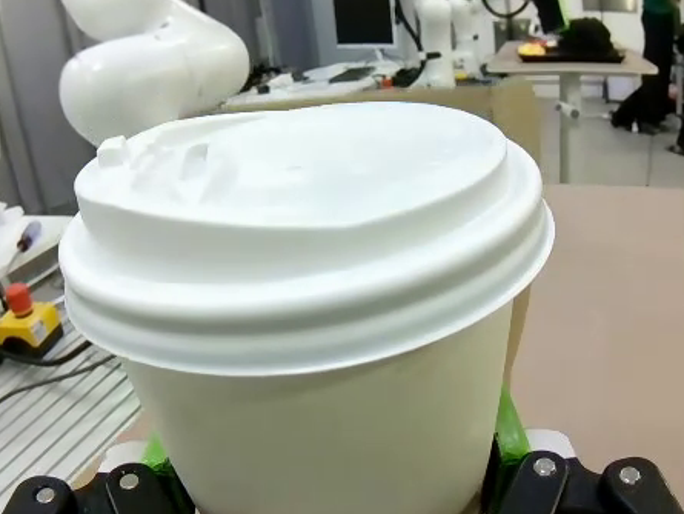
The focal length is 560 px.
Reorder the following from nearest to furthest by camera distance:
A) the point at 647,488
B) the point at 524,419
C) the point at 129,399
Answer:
the point at 647,488, the point at 524,419, the point at 129,399

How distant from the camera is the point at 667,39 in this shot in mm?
3572

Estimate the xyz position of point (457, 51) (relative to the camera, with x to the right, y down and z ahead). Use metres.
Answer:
(0.556, -0.972, 2.519)

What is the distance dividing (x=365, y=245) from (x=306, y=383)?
0.020m

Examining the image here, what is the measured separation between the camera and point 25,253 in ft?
2.683

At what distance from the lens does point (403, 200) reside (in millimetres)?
70

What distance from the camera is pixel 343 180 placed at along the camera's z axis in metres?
0.078

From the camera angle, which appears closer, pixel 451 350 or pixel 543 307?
pixel 451 350

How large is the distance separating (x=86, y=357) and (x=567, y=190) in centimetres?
68.9

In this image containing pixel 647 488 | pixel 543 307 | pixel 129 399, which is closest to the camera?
pixel 647 488

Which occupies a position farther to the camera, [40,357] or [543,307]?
[40,357]

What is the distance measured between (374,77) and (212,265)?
8.093ft

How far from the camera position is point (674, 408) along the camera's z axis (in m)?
0.315

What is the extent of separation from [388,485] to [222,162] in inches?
2.33

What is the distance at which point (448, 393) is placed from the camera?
0.269 ft

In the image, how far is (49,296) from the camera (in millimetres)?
914

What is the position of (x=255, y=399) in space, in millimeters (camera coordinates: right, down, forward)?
(-12, 19, 74)

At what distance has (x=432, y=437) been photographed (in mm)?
86

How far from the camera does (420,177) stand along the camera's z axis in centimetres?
7.7

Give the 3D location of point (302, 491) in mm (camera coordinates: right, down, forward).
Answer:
(-6, 38, 86)

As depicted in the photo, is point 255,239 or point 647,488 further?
point 647,488

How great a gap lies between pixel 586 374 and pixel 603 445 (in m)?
0.071
